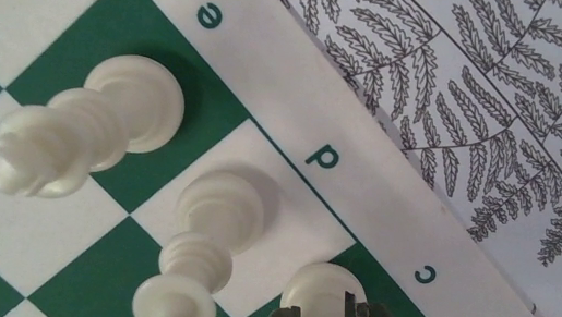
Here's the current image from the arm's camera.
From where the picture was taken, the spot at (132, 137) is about 0.092 m away.
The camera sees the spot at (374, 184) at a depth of 0.101 m.
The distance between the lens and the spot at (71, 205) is 0.110 m.
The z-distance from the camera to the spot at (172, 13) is 0.095 m.
